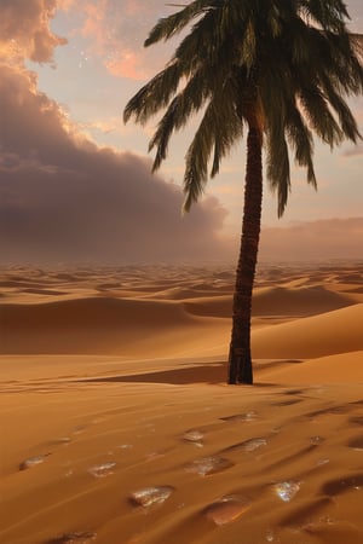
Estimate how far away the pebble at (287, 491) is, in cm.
225.6
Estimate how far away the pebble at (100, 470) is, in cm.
264.8
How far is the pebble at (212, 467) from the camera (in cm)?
264.3
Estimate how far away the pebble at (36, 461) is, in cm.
292.8
